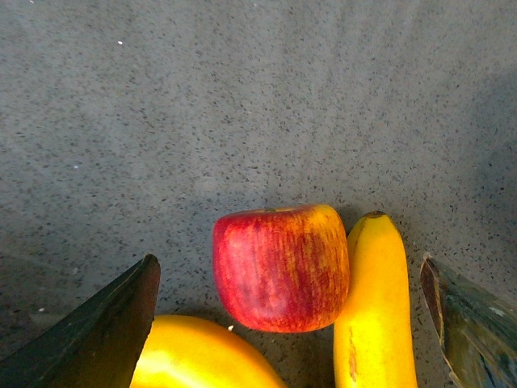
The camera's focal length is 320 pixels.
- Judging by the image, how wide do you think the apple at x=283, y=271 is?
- 6.5cm
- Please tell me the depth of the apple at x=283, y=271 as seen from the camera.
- Close to 13.8cm.
